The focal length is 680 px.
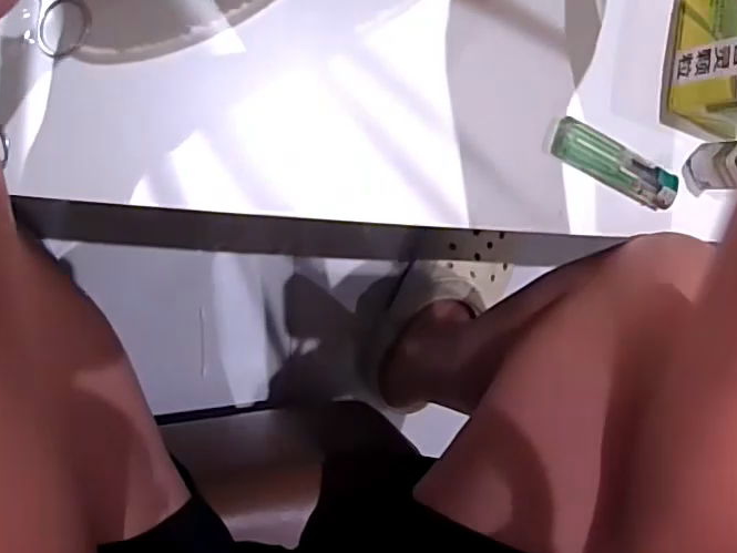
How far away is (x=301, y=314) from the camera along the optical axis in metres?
0.701

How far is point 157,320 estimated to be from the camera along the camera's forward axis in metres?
0.652

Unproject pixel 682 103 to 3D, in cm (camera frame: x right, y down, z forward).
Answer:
(18.4, -9.9, 36.1)

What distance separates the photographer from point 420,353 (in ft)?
2.072

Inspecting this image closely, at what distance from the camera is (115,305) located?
639 millimetres

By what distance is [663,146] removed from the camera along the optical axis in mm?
365

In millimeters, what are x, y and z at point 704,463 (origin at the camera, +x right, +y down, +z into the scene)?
(123, 74, 227)

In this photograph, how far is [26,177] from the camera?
0.275 metres

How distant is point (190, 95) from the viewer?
294mm

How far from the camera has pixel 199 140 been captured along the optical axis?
0.978 feet

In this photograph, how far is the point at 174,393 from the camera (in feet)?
2.167
